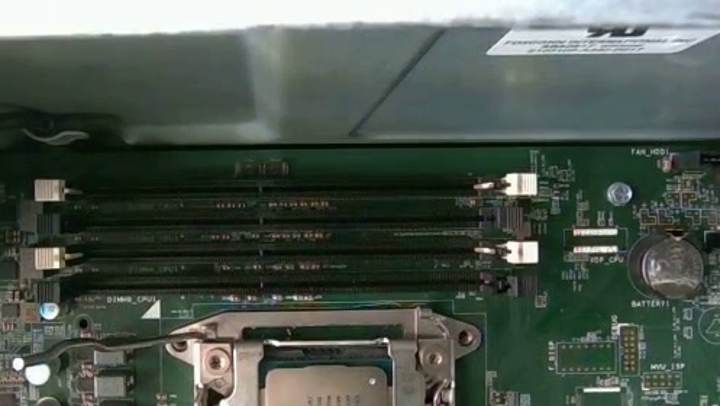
- the coin battery depth from viewpoint: 18 centimeters
- the coin battery width (real): 2 centimeters
